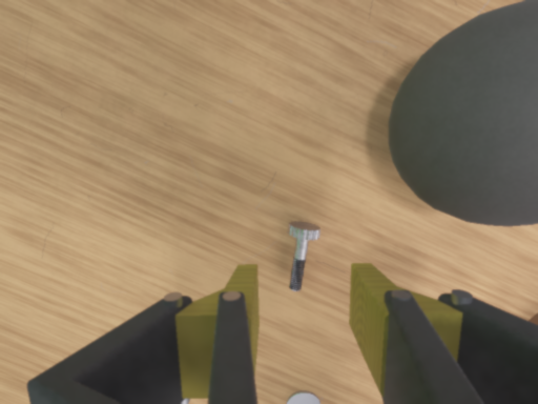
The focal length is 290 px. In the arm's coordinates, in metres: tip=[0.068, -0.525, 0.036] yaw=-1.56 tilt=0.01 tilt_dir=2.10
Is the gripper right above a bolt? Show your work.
Bolt: at (301, 249)
Going straight down, the gripper lands at: (298, 264)
Offset right in the image ≈ 0.001 m
Offset up in the image ≈ 0.008 m
Image right, in the arm's axes = (cos(yaw), sin(yaw)) = (cos(-1.56), sin(-1.56)) = (0.011, -1.000)
Image up, in the arm's axes = (-sin(yaw), cos(yaw)) = (1.000, 0.011)
Move = offset right × image right + offset up × image up = 0.001 × (0.011, -1.000) + 0.008 × (1.000, 0.011) = (0.008, -0.001) m
New position = tip + move = (0.068, -0.525) + (0.008, -0.001) = (0.076, -0.526) m
Length of the move = √(0.008² + (-0.001)²) = 0.008 m
Lined up (within 0.02 m)? 0.008 < 0.02, so yes
